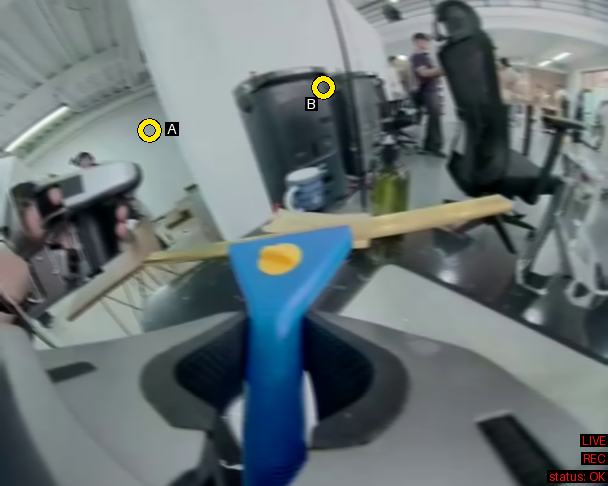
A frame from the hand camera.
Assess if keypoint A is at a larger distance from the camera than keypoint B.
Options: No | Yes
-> Yes
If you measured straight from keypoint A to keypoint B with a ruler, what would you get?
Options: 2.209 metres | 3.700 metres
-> 3.700 metres
